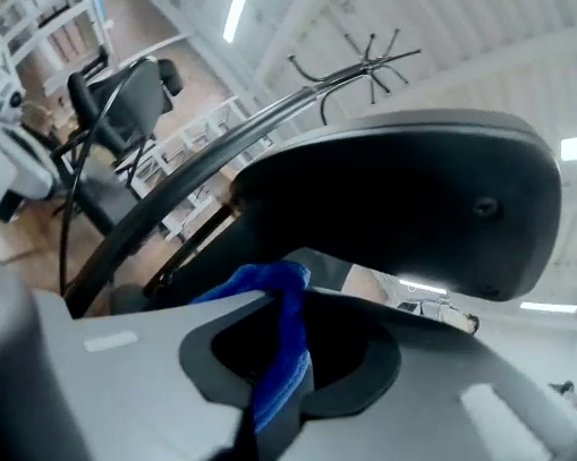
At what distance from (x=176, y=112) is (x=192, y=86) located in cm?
61.1

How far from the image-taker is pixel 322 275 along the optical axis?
531 mm

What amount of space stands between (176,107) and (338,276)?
10.886ft

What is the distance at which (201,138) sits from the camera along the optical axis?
7.471 feet

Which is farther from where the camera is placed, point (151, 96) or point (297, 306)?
point (151, 96)

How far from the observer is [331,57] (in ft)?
5.086

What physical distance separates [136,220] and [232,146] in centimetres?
20.0

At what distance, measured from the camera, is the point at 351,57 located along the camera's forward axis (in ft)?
4.622

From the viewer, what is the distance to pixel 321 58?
163.1cm

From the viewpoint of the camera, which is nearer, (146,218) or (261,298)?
(261,298)

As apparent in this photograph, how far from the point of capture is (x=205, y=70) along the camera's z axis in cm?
219.7

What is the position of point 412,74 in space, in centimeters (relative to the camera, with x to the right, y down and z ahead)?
(135.6, -166.8, 112.9)

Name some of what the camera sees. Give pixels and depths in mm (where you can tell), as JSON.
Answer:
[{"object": "blue cloth", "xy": [285, 359], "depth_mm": 99}, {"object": "dark armrest", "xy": [405, 189]}]

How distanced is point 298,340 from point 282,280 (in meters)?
0.043

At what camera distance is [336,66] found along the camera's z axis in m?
1.628

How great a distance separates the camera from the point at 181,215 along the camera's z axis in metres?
2.318

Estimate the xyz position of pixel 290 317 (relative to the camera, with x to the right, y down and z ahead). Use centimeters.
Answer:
(0.1, 5.5, 10.3)

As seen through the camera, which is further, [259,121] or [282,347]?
[259,121]
